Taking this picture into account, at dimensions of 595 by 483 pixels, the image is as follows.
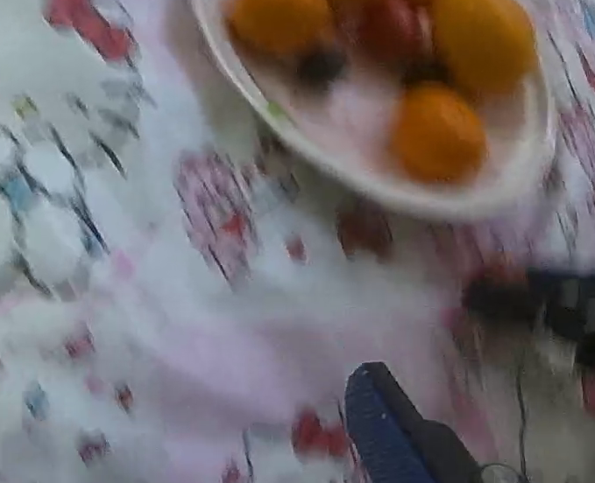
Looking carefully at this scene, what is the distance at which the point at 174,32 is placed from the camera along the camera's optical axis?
0.700ft

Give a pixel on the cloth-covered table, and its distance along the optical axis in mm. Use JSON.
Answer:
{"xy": [22, 154], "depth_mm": 166}

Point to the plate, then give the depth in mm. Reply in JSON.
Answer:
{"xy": [496, 178], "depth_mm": 242}

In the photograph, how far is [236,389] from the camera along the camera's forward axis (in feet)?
0.59

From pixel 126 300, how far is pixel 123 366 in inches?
0.86

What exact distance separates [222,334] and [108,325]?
4.0 cm

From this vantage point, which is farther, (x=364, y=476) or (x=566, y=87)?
(x=566, y=87)

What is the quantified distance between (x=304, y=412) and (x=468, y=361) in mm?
81

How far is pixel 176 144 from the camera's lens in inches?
7.63

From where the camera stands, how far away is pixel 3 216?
15.7 cm

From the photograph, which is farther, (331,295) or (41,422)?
(331,295)

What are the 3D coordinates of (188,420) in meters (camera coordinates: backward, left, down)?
(-0.167, 0.034, 0.059)

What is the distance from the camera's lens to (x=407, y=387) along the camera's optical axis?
206 millimetres

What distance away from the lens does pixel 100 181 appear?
178 millimetres

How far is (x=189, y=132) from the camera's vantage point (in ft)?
0.65

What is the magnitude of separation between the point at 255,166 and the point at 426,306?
0.09 meters

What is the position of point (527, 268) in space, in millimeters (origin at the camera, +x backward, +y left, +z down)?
(-247, -113, 13)

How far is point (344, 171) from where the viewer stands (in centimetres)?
20.1

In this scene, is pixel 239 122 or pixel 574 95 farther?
pixel 574 95
